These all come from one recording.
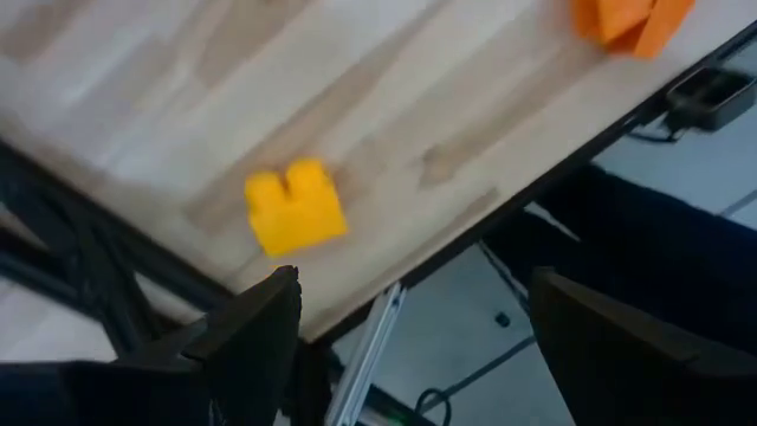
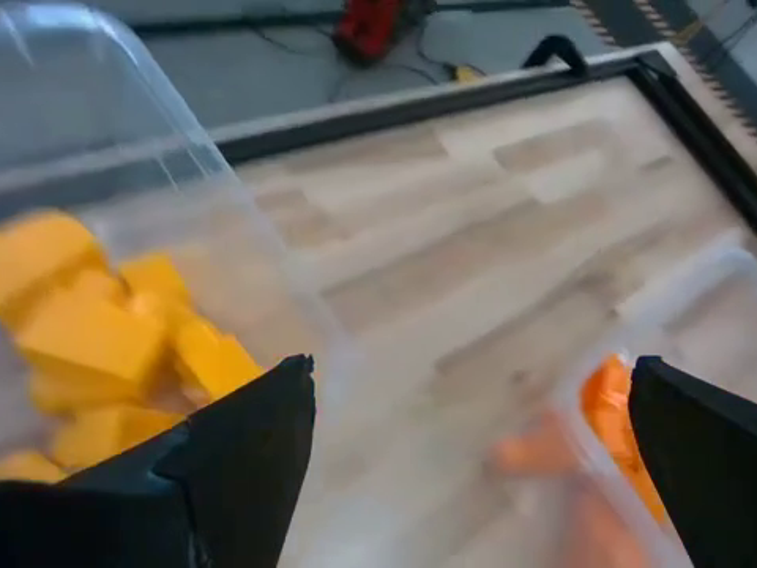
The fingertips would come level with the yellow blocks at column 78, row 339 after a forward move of 6.3 in.
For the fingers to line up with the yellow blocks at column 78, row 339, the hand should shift 8.1 in left.
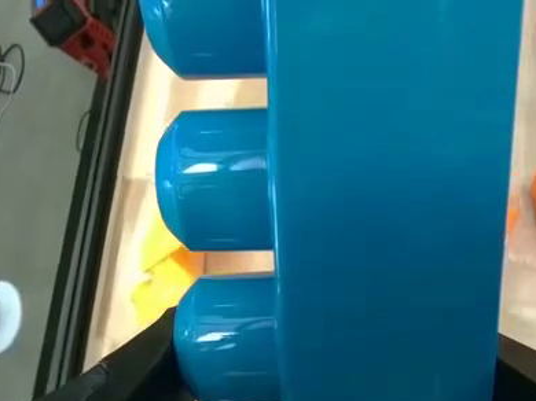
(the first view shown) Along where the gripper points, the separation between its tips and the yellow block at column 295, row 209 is 6.3 in.
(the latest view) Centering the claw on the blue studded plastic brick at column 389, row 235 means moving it 0.3 in right and 1.3 in up.
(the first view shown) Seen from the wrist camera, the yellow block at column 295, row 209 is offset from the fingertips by 2.8 in left.
